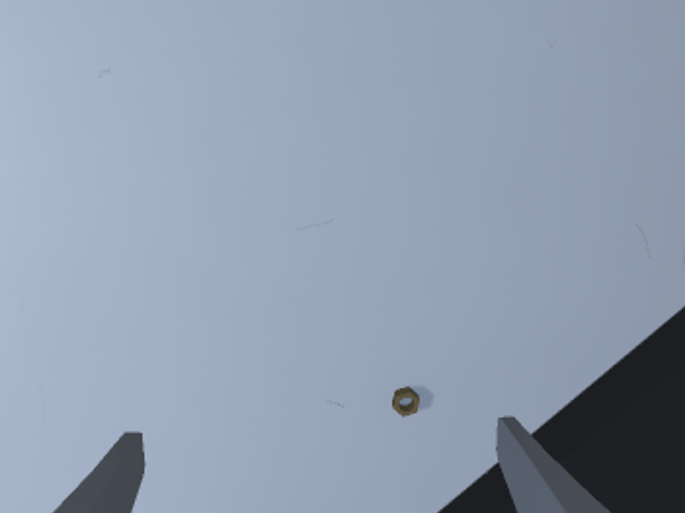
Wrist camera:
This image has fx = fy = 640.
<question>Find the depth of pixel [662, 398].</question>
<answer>It's 34.7 cm away.</answer>
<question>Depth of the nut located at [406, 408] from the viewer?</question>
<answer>It's 25.9 cm away.</answer>
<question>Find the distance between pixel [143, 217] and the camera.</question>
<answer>23.5 cm.</answer>
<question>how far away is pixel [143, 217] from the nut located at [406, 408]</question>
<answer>Looks like 12.6 cm.</answer>
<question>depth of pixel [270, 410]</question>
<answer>It's roughly 26.1 cm from the lens.</answer>
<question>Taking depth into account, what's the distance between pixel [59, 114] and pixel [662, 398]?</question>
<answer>The distance is about 32.4 cm.</answer>
